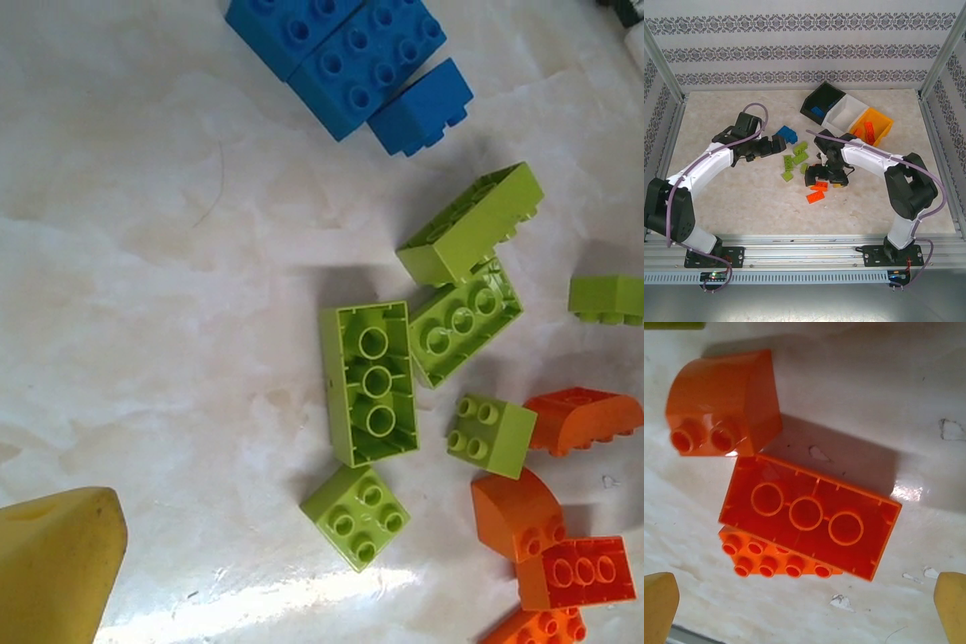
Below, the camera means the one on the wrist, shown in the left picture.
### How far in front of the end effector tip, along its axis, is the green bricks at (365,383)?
4.7 in from the fingertips.

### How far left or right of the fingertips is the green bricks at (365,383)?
Approximately 0.4 in to the left.

